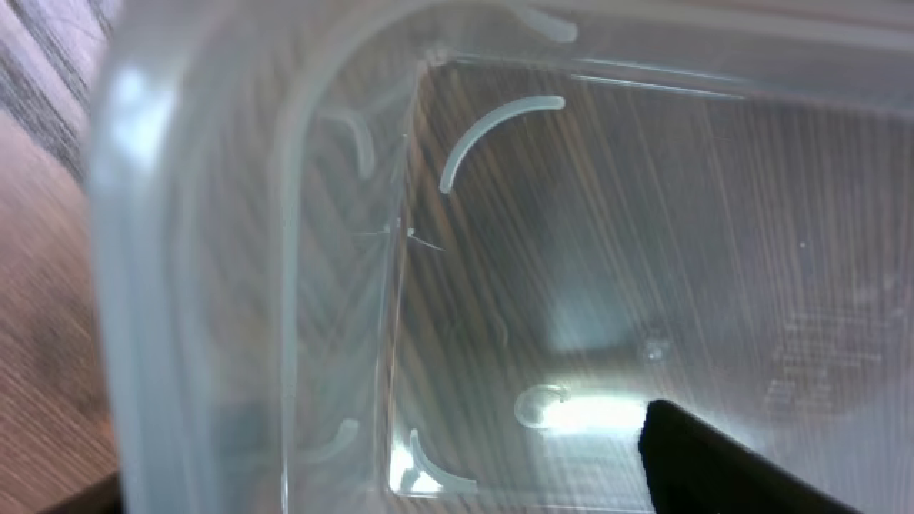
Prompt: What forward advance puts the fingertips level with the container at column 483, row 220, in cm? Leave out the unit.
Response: 5.4

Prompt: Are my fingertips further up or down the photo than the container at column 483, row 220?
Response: down

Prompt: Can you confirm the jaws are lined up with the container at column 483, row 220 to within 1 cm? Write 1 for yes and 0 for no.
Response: 0

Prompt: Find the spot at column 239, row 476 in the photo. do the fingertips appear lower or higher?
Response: higher

